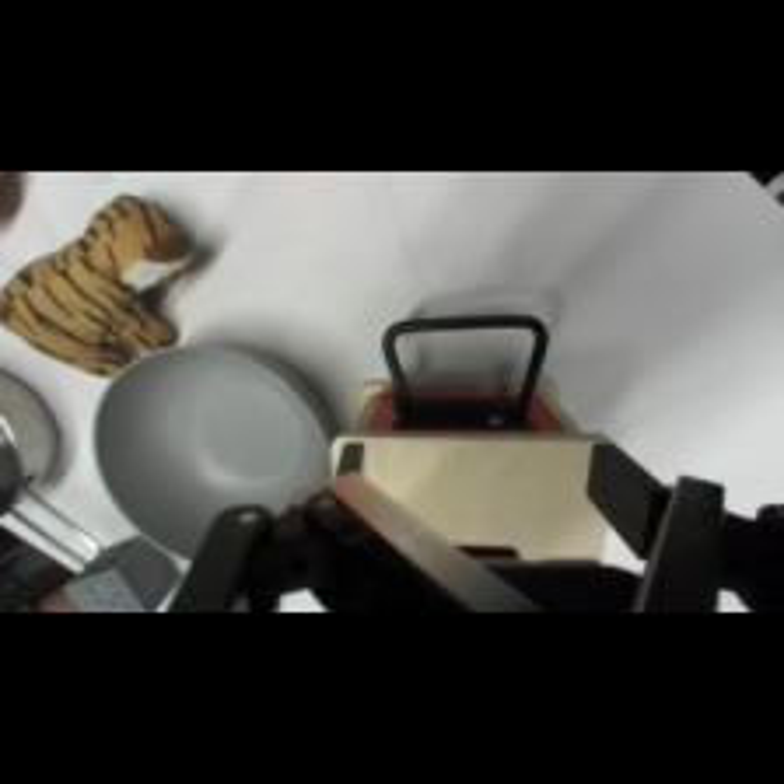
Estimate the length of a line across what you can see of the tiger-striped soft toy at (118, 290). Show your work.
True size ~ 12.1 cm
Edge pixels: (42, 348), (190, 236)
Size in pixels = sqrt((190 - 42)**2 + (348 - 236)**2) = 186 px
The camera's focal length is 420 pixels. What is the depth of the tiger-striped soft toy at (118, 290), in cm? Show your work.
Distance from the camera = focal length * true size / size in pixels = 420 * 12.1 / 186 = 27.3 cm
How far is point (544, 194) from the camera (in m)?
0.282
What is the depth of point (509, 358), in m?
0.318
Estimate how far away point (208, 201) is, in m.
0.300
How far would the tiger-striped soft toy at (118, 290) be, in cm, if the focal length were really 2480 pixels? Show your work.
Distance from the camera = focal length * true size / size in pixels = 2480 * 12.1 / 186 = 161.3 cm
